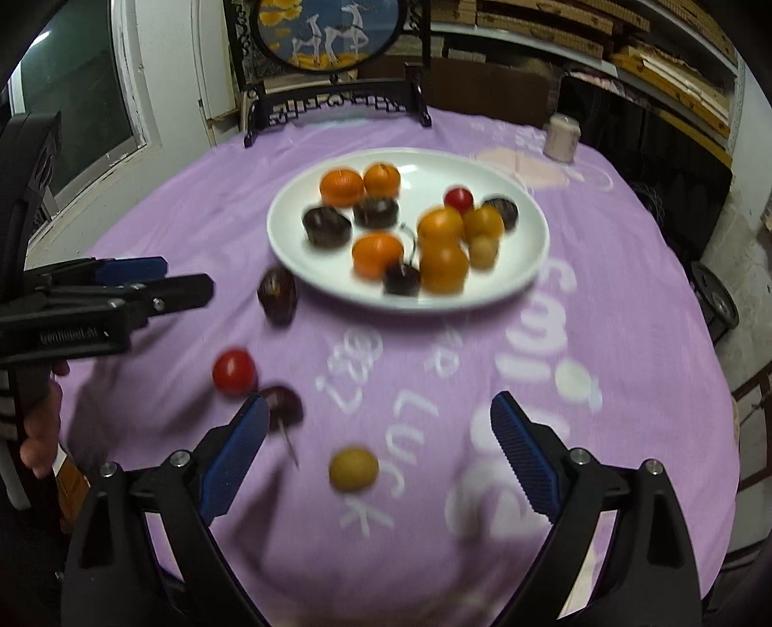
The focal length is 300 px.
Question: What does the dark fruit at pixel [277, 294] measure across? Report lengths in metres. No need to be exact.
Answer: Somewhere near 0.03 metres.

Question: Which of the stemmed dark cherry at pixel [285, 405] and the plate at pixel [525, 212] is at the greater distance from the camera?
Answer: Probably the plate.

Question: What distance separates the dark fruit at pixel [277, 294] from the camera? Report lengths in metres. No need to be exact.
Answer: 0.19 metres.

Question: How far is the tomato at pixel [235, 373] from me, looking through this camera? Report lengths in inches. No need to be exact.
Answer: 6 inches, roughly.

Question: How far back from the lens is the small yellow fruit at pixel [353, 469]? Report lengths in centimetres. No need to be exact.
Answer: 13 centimetres, roughly.

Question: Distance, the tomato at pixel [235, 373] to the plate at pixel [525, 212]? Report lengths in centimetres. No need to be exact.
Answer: About 28 centimetres apart.

